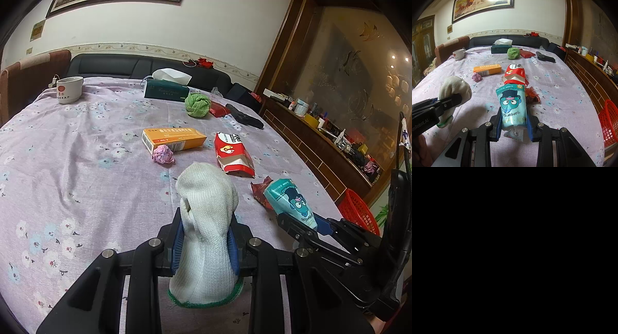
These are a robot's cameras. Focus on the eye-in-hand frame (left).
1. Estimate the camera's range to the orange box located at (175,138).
~9.6 inches
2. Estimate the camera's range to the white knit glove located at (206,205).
~3.7 inches
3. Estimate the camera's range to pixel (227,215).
~3.8 inches
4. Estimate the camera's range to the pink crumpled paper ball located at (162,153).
~8.2 inches
